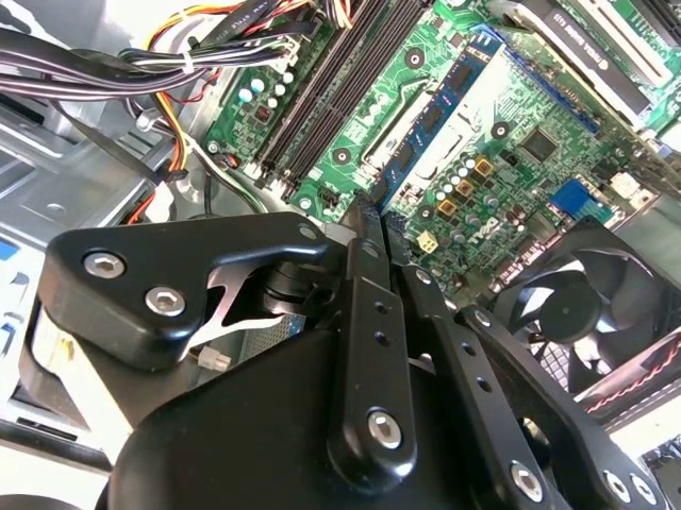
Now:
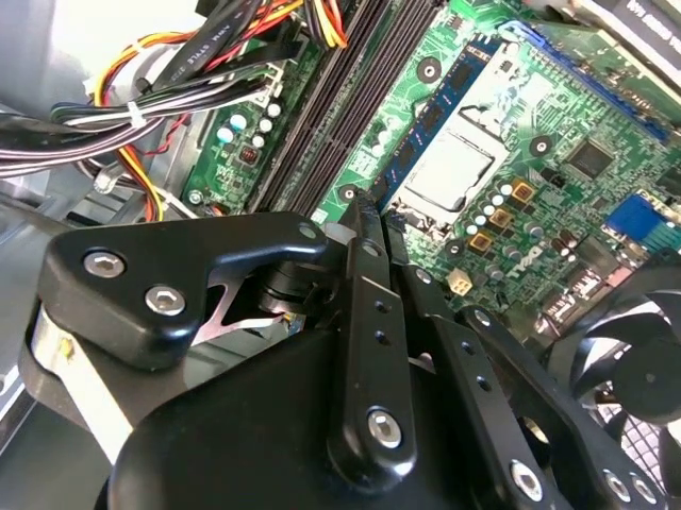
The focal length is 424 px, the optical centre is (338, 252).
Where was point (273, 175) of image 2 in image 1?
[281, 133]
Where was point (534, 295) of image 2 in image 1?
[490, 261]
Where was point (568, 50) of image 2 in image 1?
[521, 51]
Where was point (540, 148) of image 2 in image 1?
[499, 132]
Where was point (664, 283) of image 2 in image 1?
[586, 243]
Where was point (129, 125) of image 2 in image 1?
[180, 71]
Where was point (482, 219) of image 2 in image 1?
[449, 187]
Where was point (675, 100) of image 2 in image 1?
[589, 92]
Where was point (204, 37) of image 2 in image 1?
[247, 9]
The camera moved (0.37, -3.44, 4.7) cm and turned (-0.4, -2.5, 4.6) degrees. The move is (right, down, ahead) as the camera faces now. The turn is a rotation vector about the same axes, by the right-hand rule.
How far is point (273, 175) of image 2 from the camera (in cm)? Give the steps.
Match in image 1: (281, 133)
Lens distortion: small
Corrected for the turn = (281, 133) rotated by (0.4, 2.5, -4.6) degrees = (290, 135)
Parallax in y = 135 - 175 = -40 px
Pixels from centre = 135 - 252 = -117 px
Depth = (focal length * move down - pixels from centre * move ahead) / parallax = (424 * (-3.44) - (-117) * 4.7) / (-40) = (-1458.56 - (-549.9)) / (-40) = -908.66 / (-40) = 22.7 cm
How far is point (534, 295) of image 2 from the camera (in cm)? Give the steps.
Match in image 1: (490, 261)
Lens distortion: small
Corrected for the turn = (490, 261) rotated by (0.4, 2.5, -4.6) degrees = (511, 245)
Parallax in y = 245 - 295 = -50 px
Pixels from centre = 245 - 252 = -7 px
Depth = (focal length * move down - pixels from centre * move ahead) / parallax = (424 * (-3.44) - (-7) * 4.7) / (-50) = (-1458.56 - (-32.9)) / (-50) = -1425.66 / (-50) = 28.5 cm
